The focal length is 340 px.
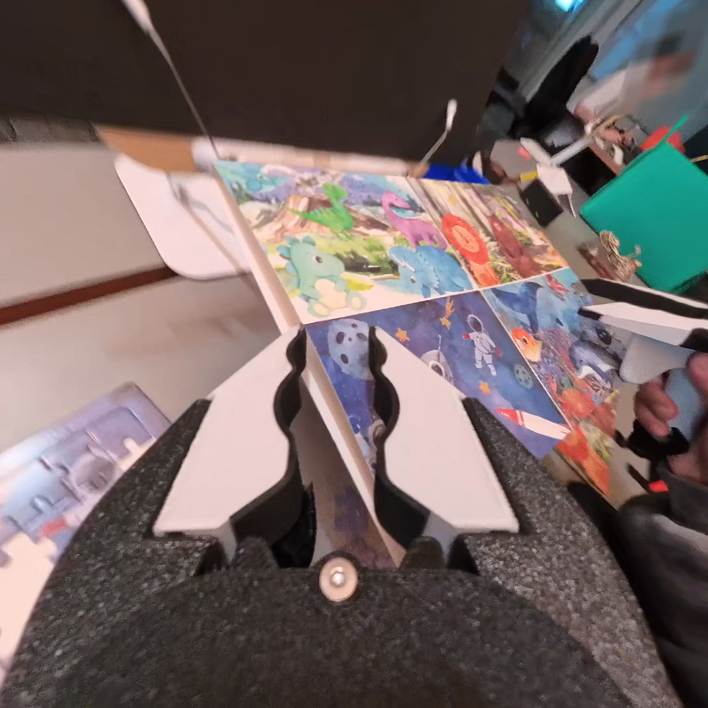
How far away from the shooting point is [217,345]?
30.3 centimetres

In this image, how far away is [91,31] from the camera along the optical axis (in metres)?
0.159

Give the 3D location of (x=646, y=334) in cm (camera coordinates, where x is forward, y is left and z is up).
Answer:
(25.2, -21.2, 1.3)

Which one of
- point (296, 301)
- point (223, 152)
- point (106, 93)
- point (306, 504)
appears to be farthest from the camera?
point (306, 504)

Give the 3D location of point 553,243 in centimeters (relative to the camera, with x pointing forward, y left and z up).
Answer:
(91.2, -52.3, 28.9)

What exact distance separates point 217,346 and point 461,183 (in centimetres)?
27.3

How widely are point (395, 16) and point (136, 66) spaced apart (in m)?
0.194

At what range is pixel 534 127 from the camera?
2593mm

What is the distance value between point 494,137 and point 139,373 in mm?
1221

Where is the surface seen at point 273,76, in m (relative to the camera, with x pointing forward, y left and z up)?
(0.224, 0.053, 0.182)

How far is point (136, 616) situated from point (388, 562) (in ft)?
0.910

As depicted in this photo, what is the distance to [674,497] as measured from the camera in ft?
0.977

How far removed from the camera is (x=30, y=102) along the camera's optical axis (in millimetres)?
159

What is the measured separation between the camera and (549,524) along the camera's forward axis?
64 mm

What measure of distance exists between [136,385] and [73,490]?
3.12 inches

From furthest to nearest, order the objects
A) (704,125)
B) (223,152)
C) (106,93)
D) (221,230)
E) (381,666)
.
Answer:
(704,125), (221,230), (223,152), (106,93), (381,666)

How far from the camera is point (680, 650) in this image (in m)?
0.304

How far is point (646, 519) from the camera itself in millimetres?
316

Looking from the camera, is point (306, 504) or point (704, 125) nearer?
point (306, 504)

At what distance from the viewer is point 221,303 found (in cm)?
32.7

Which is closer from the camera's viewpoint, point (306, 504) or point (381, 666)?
point (381, 666)

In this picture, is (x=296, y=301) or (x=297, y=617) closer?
(x=297, y=617)
